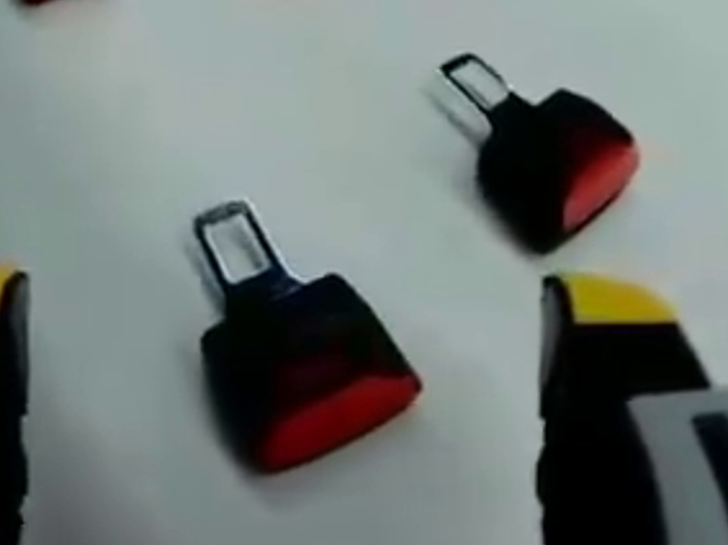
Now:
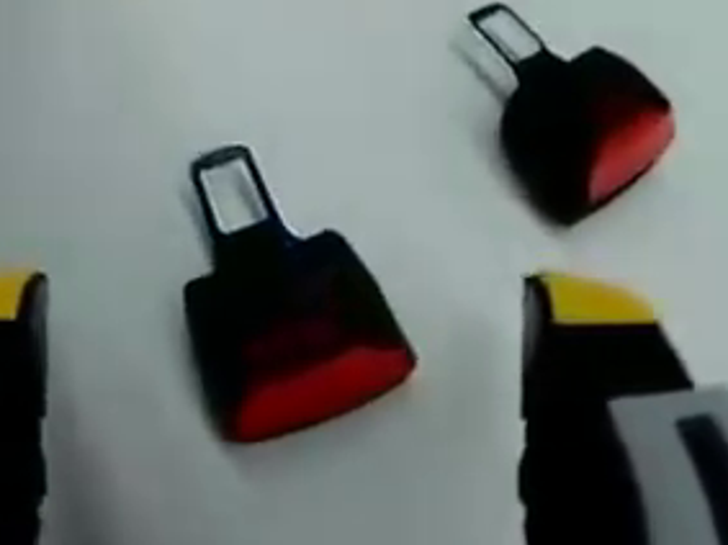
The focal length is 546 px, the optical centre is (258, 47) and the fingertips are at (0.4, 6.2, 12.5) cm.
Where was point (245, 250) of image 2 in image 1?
[252, 297]
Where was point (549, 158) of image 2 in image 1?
[524, 194]
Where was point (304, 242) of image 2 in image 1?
[308, 286]
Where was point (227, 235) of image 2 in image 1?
[235, 285]
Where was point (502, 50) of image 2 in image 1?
[475, 98]
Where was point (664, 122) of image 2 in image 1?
[629, 154]
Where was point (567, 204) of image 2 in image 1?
[543, 234]
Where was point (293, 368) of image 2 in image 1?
[308, 400]
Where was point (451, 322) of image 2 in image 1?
[444, 355]
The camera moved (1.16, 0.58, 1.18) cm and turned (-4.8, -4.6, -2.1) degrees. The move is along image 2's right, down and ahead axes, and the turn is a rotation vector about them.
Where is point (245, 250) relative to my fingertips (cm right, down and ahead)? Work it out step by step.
Same point in image 1: (252, 297)
Lens distortion: significant, but it mostly cancels in the depth
With the camera's turn undone = (252, 297) rotated by (4.8, 4.6, 2.1) degrees = (287, 244)
Shift in x = 287 - 245 = 42 px
Pixels from centre = 287 - 258 = 29 px
Depth = (focal length * move right - pixels from centre * move ahead) / shift = (546 * 1.16 - 29 * 1.18) / 42 = (633.36 - 34.22) / 42 = 599.14 / 42 = 14.3 cm
Right of the camera ~ -0.3 cm
Down from the camera ~ 5.6 cm
Offset = (right, down, depth) - fingertips = (-0.3, 5.6, 14.3) - (0.4, 6.2, 12.5) = (-0.7, -0.6, 1.8) cm
Between the fingers? no
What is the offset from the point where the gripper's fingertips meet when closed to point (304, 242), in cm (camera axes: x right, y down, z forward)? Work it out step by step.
Same point in image 1: (308, 286)
Lens distortion: significant, but it mostly cancels in the depth
With the camera's turn undone = (308, 286) rotated by (4.8, 4.6, 2.1) degrees = (342, 238)
Shift in x = 342 - 304 = 38 px
Pixels from centre = 342 - 258 = 84 px
Depth = (focal length * move right - pixels from centre * move ahead) / shift = (546 * 1.16 - 84 * 1.18) / 38 = (633.36 - 99.12) / 38 = 534.24 / 38 = 14.1 cm
Right of the camera ~ 1.3 cm
Down from the camera ~ 5.3 cm
Offset = (right, down, depth) - fingertips = (1.3, 5.3, 14.1) - (0.4, 6.2, 12.5) = (0.9, -0.9, 1.6) cm
Between the fingers? no
